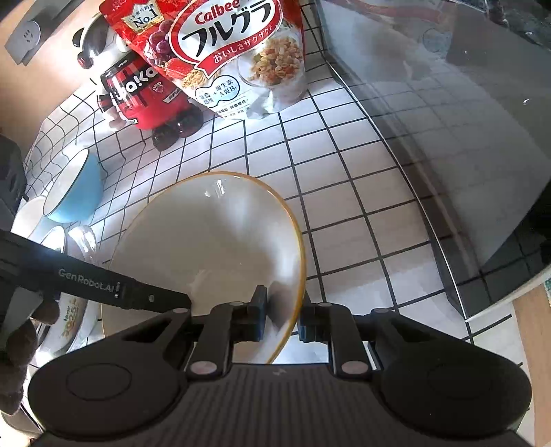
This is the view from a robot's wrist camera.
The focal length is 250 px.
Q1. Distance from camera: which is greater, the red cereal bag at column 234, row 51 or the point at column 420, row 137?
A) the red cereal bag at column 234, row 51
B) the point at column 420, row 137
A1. A)

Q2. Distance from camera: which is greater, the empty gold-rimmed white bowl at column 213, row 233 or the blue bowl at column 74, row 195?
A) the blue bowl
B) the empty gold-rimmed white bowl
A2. A)

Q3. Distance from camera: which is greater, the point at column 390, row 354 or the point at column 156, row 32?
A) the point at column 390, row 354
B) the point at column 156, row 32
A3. B)

